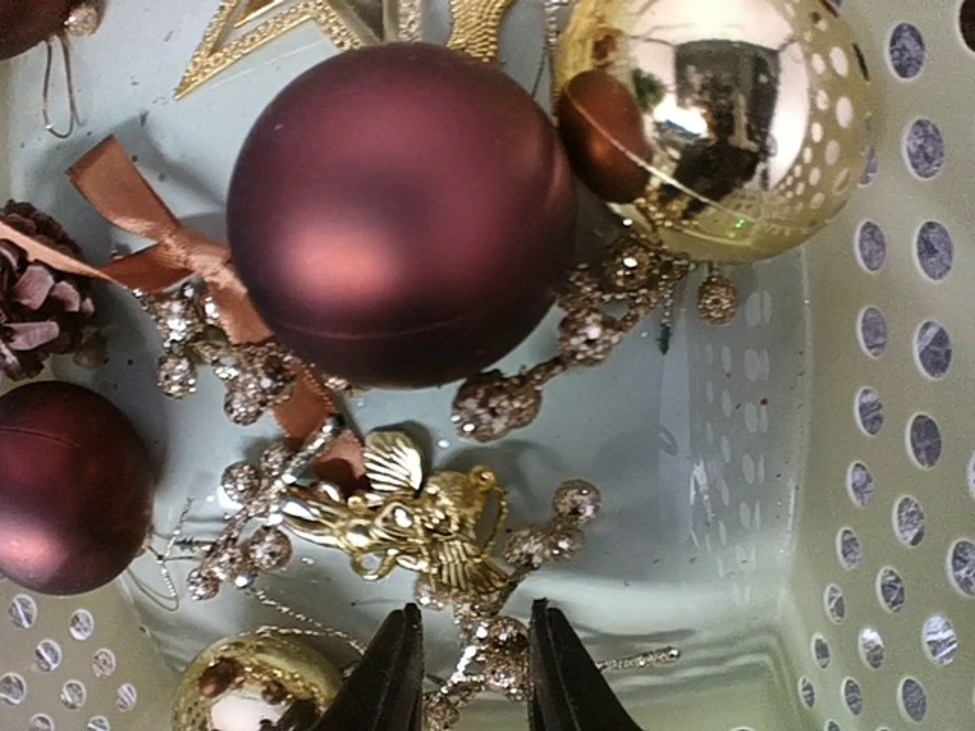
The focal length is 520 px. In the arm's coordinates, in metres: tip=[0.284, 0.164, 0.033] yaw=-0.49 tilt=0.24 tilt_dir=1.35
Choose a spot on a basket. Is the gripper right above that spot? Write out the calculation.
Basket: pixel (783, 468)
Spot straight below the gripper: (479, 594)
Gap right in the picture ≈ 0.069 m
Gap up in the picture ≈ 0.026 m
Picture right, in the arm's axes = (cos(yaw), sin(yaw)) = (cos(-0.49), sin(-0.49)) = (0.882, -0.471)
Picture up, in the arm's axes = (-sin(yaw), cos(yaw)) = (0.471, 0.882)
Move = gap right × picture right + gap up × picture up = 0.069 × (0.882, -0.471) + 0.026 × (0.471, 0.882) = (0.073, -0.010) m
Target = tip + move = (0.284, 0.164) + (0.073, -0.010) = (0.357, 0.154) m
Distance to move = √(0.073² + (-0.010)²) = 0.074 m
Lined up (within 0.02 m)? 0.074 ≥ 0.02, so no
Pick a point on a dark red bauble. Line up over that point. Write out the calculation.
Dark red bauble: pixel (401, 209)
Spot straight below the gripper: (479, 594)
Gap right in the picture ≈ -0.006 m
Gap up in the picture ≈ 0.075 m
Picture right, in the arm's axes = (cos(yaw), sin(yaw)) = (cos(-0.49), sin(-0.49)) = (0.882, -0.471)
Picture up, in the arm's axes = (-sin(yaw), cos(yaw)) = (0.471, 0.882)
Move = gap right × picture right + gap up × picture up = -0.006 × (0.882, -0.471) + 0.075 × (0.471, 0.882) = (0.030, 0.069) m
Target = tip + move = (0.284, 0.164) + (0.030, 0.069) = (0.314, 0.233) m
Distance to move = √(0.030² + 0.069²) = 0.075 m
Lined up already (within 0.02 m)? 0.075 ≥ 0.02, so no
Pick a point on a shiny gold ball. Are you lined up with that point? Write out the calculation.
Shiny gold ball: pixel (750, 90)
Spot straight below the gripper: (479, 594)
Gap right in the picture ≈ 0.036 m
Gap up in the picture ≈ 0.093 m
Picture right, in the arm's axes = (cos(yaw), sin(yaw)) = (cos(-0.49), sin(-0.49)) = (0.882, -0.471)
Picture up, in the arm's axes = (-sin(yaw), cos(yaw)) = (0.471, 0.882)
Move = gap right × picture right + gap up × picture up = 0.036 × (0.882, -0.471) + 0.093 × (0.471, 0.882) = (0.076, 0.065) m
Target = tip + move = (0.284, 0.164) + (0.076, 0.065) = (0.360, 0.229) m
Distance to move = √(0.076² + 0.065²) = 0.100 m
Lined up (within 0.02 m)? 0.100 ≥ 0.02, so no
